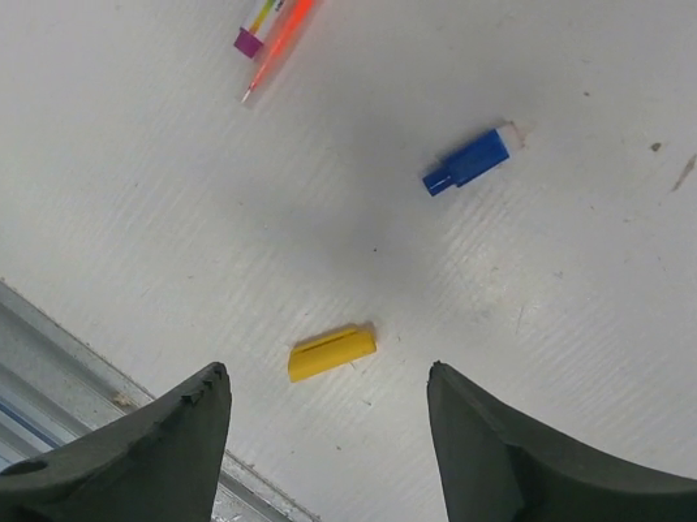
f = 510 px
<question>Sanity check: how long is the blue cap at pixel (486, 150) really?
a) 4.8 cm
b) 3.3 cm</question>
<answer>b</answer>
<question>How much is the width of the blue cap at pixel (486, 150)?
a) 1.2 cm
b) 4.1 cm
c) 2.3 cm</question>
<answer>a</answer>
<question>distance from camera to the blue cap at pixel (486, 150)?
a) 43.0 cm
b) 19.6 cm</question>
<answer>b</answer>
